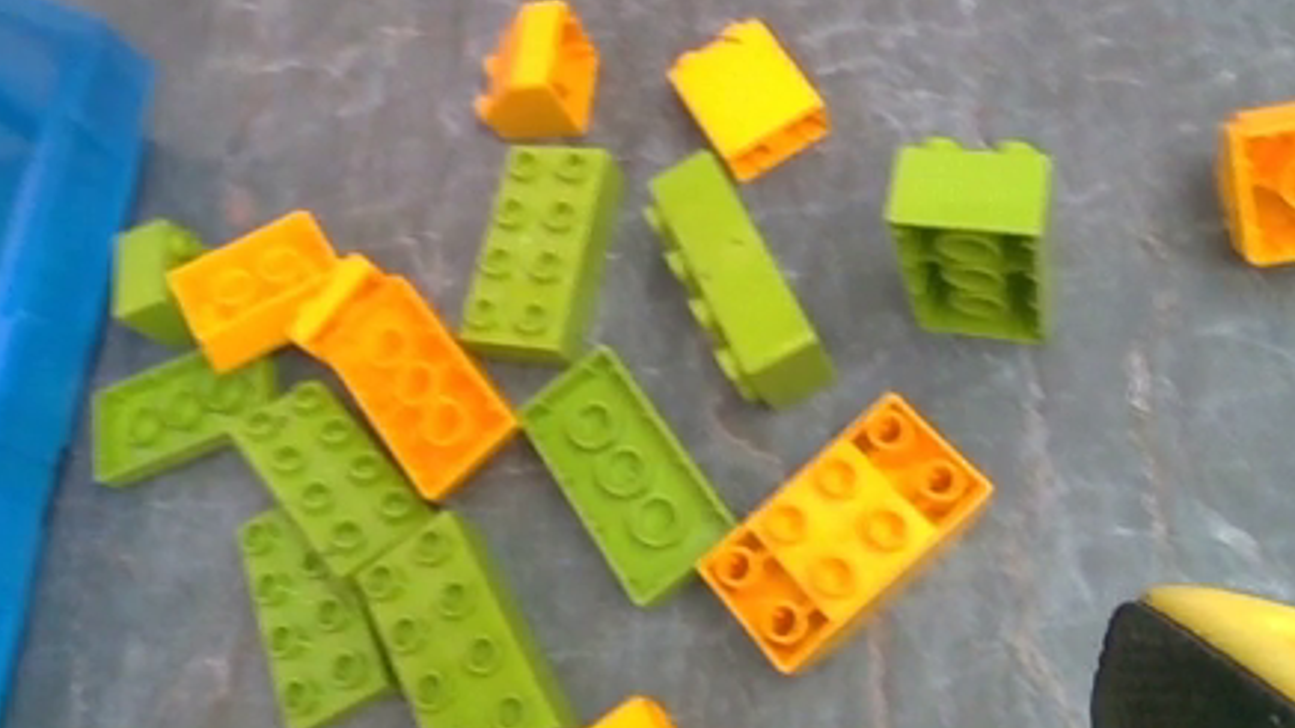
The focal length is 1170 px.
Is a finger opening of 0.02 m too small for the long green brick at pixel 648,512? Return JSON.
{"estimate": true}

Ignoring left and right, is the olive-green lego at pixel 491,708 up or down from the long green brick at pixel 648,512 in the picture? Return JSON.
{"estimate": "down"}

